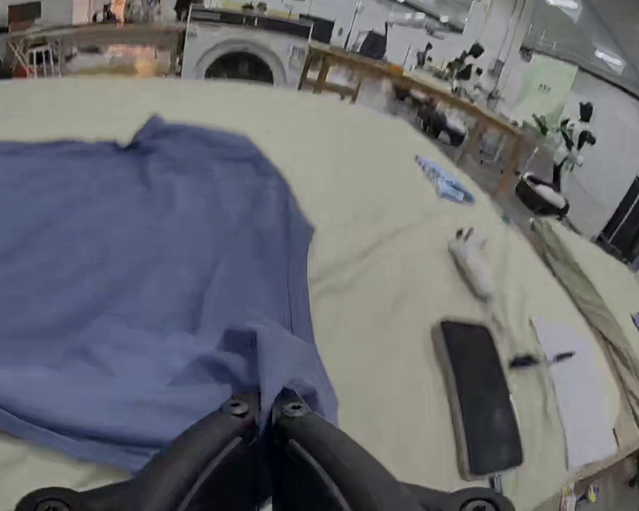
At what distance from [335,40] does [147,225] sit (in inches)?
328.67

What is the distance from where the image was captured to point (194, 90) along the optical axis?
0.72 m

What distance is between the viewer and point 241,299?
0.26 meters

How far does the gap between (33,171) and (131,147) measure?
0.16m

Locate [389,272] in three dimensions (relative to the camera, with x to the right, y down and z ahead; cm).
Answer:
(8.2, 2.0, 34.5)

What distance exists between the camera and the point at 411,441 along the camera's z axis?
0.670 ft

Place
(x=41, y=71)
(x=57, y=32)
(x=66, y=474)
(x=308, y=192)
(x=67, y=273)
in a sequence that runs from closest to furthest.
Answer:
(x=66, y=474) < (x=67, y=273) < (x=308, y=192) < (x=57, y=32) < (x=41, y=71)

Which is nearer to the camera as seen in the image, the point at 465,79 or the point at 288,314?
the point at 288,314

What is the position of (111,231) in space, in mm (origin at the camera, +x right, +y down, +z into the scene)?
(-220, -27, 268)

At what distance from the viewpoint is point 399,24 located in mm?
6142

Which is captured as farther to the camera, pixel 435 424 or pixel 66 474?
pixel 435 424

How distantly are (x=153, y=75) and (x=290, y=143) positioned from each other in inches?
55.36

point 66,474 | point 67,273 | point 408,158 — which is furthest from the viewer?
point 408,158

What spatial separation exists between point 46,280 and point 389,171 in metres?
0.59

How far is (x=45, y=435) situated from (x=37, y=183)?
0.36m

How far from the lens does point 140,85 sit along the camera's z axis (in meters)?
0.69

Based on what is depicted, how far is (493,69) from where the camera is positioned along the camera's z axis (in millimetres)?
4918

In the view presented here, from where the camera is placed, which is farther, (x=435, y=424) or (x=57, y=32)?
(x=57, y=32)

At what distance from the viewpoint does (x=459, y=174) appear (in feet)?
2.56

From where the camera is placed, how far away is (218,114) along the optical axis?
1.940 ft

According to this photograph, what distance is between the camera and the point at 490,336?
1.005 ft

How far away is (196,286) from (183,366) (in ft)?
0.32

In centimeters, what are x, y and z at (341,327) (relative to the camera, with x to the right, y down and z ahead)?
(2.1, 6.4, 26.7)
